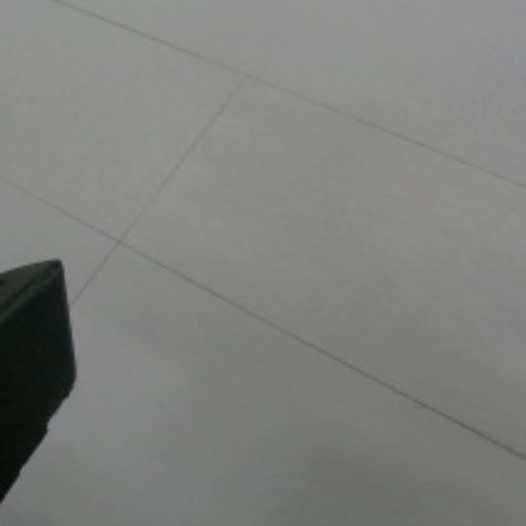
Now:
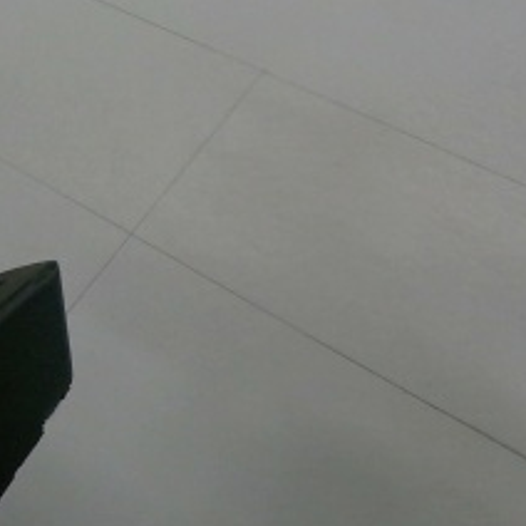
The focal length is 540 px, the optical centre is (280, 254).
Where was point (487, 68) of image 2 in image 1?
[472, 65]
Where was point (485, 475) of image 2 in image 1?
[479, 473]
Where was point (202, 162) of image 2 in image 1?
[189, 168]
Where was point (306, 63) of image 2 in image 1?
[291, 65]
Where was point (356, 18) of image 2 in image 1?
[340, 19]
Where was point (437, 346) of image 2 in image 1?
[429, 345]
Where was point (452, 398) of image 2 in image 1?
[445, 396]
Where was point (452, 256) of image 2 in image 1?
[442, 254]
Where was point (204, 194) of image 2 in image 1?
[192, 200]
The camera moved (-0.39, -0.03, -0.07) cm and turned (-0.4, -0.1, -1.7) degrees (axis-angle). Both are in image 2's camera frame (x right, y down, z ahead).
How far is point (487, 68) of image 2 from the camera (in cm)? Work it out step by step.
In image 1: (472, 65)
Lens distortion: small
Corrected for the turn = (472, 65) rotated by (0.4, 0.1, 1.7) degrees = (479, 66)
Shift in x = 479 - 487 = -8 px, too small to triangulate
Estimated depth ~ 22.8 cm
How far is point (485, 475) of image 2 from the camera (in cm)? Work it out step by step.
In image 1: (479, 473)
Lens distortion: small
Corrected for the turn = (479, 473) rotated by (0.4, 0.1, 1.7) degrees = (473, 475)
Shift in x = 473 - 485 = -12 px
Pixels from centre = 473 - 280 = 193 px
Depth = (focal length * move right - pixels from centre * move ahead) / shift = (540 * (-0.39) - 193 * (-0.07)) / (-12) = (-210.6 - (-13.51)) / (-12) = -197.09 / (-12) = 16.4 cm
